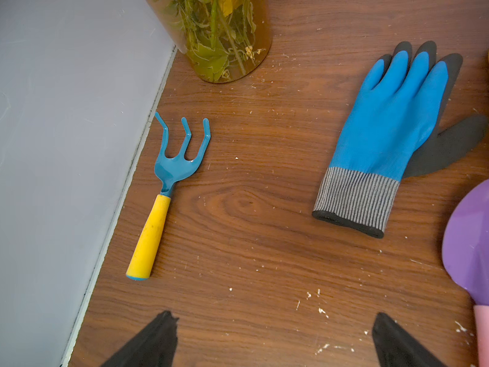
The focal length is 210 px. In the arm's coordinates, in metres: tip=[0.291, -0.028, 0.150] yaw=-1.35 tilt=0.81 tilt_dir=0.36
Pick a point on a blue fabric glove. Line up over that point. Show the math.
Blue fabric glove: at (391, 123)
Where the gripper would land: (290, 292)
Error right in the image ≈ 0.126 m
Error up in the image ≈ 0.173 m
Image right, in the arm's axes = (cos(yaw), sin(yaw)) = (cos(-1.35), sin(-1.35)) = (0.219, -0.976)
Image up, in the arm's axes = (-sin(yaw), cos(yaw)) = (0.976, 0.219)
Move = error right × image right + error up × image up = 0.126 × (0.219, -0.976) + 0.173 × (0.976, 0.219) = (0.196, -0.085) m
Goal = tip + move = (0.291, -0.028) + (0.196, -0.085) = (0.487, -0.113) m
Distance to move = √(0.196² + (-0.085)²) = 0.214 m
Lined up before moving (within 0.02 m)? 0.214 ≥ 0.02, so no
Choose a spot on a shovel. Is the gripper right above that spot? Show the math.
Shovel: at (487, 251)
Where the gripper would land: (290, 292)
Error right in the image ≈ 0.192 m
Error up in the image ≈ 0.036 m
Image right, in the arm's axes = (cos(yaw), sin(yaw)) = (cos(-1.35), sin(-1.35)) = (0.219, -0.976)
Image up, in the arm's axes = (-sin(yaw), cos(yaw)) = (0.976, 0.219)
Move = error right × image right + error up × image up = 0.192 × (0.219, -0.976) + 0.036 × (0.976, 0.219) = (0.077, -0.180) m
Goal = tip + move = (0.291, -0.028) + (0.077, -0.180) = (0.368, -0.208) m
Distance to move = √(0.077² + (-0.180)²) = 0.196 m
Lined up (within 0.02 m)? 0.196 ≥ 0.02, so no
